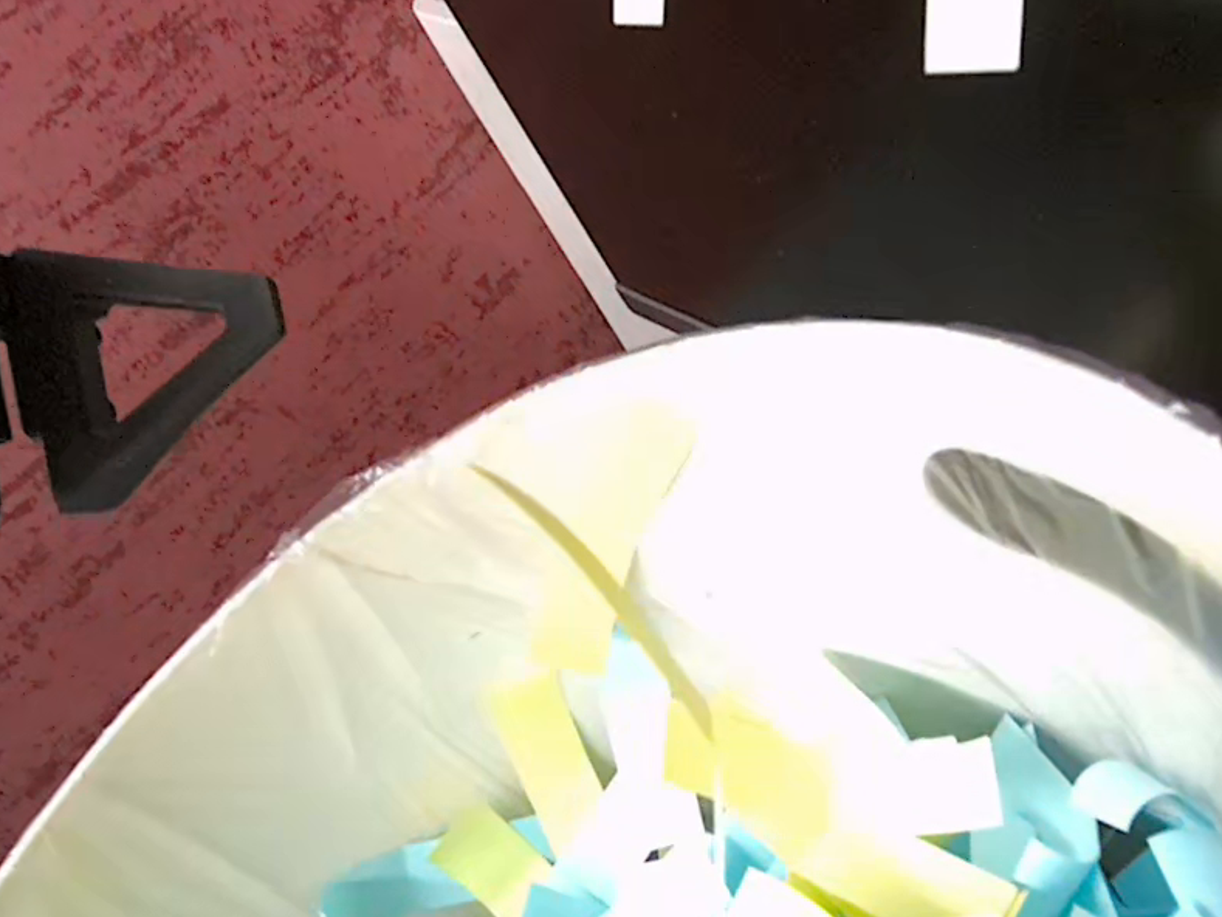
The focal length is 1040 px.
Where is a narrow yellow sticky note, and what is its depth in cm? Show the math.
Pixel: (538, 733)
Edge pixels: (516, 681), (584, 822)
Size in pixels = √((584 − 516)² + (822 − 681)²) = 157 px
Actual size ≈ 4.2 cm
Depth = focal length × actual size / size in pixels = 1040 × 4.2 / 157 = 27.8 cm
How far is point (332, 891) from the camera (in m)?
0.270
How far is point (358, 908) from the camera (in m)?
0.275
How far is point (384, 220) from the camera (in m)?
0.706
